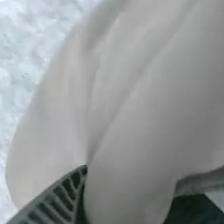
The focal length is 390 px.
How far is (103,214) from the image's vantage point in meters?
0.108

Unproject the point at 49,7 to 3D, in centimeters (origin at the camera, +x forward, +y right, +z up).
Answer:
(22.0, -3.5, 5.8)

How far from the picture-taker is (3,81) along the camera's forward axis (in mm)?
226

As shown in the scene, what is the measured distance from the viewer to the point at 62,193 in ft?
0.366

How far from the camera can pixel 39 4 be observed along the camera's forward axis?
0.221 meters

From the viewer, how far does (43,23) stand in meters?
0.221

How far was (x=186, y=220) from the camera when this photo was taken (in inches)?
4.01

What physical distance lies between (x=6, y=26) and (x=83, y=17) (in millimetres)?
43

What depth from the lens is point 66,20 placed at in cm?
22.0

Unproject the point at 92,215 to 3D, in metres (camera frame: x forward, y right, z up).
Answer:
(0.110, -0.005, -0.029)

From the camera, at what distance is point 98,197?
0.108m

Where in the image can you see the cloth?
(212,93)
